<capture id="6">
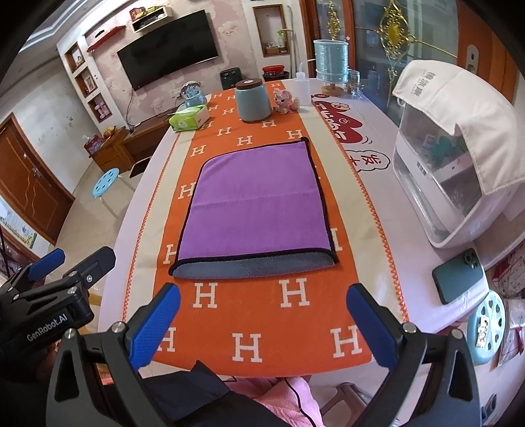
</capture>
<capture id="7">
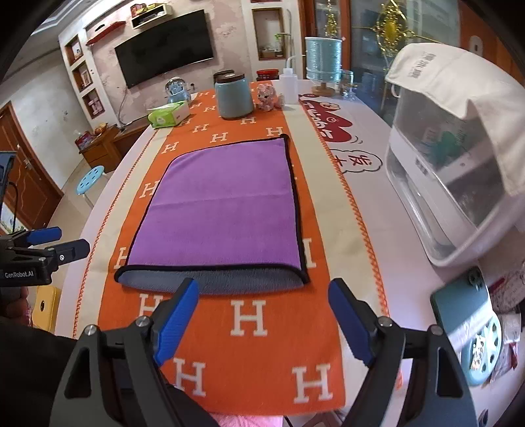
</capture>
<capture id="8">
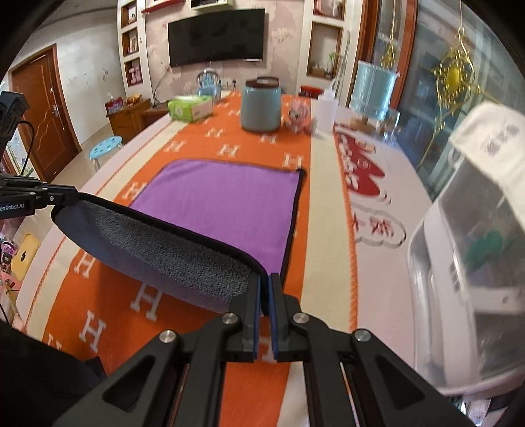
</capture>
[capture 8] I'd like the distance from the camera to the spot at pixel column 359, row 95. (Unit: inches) 19.6 inches
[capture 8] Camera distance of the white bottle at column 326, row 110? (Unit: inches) 19.2 inches
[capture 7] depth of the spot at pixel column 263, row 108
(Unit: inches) 22.6 inches
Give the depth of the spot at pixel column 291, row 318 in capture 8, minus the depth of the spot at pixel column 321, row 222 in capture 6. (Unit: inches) -11.1 inches
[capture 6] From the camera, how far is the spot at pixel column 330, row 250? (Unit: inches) 11.7 inches
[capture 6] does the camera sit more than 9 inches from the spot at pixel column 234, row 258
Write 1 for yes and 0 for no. 1
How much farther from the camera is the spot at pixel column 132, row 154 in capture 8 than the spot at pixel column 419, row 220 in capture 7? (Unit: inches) 7.0 inches
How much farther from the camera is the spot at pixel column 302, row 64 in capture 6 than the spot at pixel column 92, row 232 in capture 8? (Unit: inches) 52.8 inches
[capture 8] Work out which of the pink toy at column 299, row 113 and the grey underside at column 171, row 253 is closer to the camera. the grey underside
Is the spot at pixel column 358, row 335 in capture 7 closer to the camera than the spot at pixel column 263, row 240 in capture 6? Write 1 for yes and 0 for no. 1
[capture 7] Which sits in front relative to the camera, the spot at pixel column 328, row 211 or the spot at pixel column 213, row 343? the spot at pixel column 213, row 343
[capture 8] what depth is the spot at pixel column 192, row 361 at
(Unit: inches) 2.0 inches
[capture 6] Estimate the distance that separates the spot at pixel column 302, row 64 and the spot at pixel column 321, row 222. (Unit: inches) 78.0 inches
